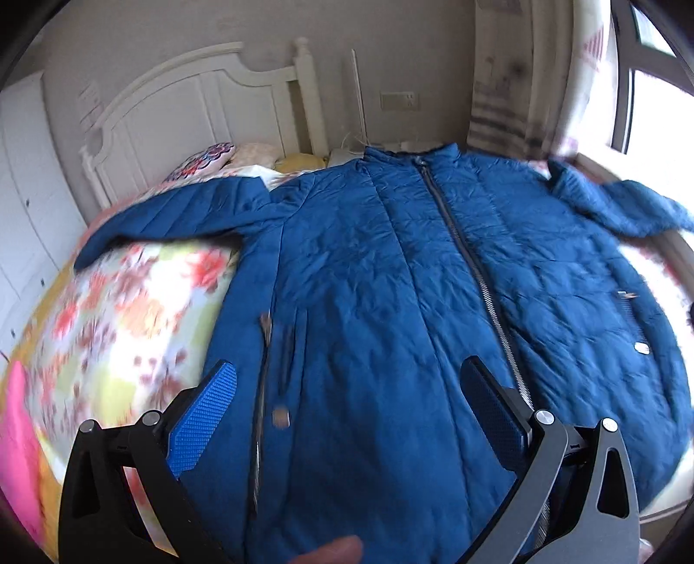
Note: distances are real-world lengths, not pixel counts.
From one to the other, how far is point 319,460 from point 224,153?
106.7 centimetres

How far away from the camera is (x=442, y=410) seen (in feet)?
0.487

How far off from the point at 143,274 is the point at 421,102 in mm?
1195

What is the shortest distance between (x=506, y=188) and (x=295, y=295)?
0.359 metres

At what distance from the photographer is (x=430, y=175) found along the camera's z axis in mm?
405

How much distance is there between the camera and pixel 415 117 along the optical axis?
0.997 m

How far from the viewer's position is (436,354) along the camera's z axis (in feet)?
0.593

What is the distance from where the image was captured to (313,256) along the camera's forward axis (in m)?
0.289

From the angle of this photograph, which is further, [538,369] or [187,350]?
[187,350]

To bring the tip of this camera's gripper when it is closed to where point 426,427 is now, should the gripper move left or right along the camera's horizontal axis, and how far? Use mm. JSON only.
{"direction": "right", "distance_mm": 47}

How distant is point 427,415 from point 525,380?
0.265 feet

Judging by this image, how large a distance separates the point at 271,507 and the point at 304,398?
0.083 m

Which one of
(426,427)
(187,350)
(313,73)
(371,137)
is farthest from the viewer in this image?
(371,137)

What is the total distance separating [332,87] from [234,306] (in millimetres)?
1090

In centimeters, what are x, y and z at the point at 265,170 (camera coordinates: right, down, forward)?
(-18.2, -25.5, 53.1)

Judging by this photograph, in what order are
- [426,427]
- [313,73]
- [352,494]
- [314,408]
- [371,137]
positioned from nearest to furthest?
1. [352,494]
2. [426,427]
3. [314,408]
4. [313,73]
5. [371,137]

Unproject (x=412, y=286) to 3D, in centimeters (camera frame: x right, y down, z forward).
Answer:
(5.6, -0.1, 23.1)

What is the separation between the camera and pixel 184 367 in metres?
0.223

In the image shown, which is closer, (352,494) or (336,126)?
(352,494)

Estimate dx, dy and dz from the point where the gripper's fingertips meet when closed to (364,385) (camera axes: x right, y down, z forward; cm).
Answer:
(1.1, 3.1, 4.0)

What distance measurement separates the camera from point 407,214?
13.02 inches

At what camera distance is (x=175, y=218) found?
0.339 meters

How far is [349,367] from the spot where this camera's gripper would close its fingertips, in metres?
0.056

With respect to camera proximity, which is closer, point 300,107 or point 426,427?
point 426,427

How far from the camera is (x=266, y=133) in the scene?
101.4cm

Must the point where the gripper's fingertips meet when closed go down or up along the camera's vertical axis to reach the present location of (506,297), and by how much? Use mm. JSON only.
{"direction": "up", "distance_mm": 25}

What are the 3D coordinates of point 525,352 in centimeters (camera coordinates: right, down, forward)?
(13.5, 5.1, 16.9)
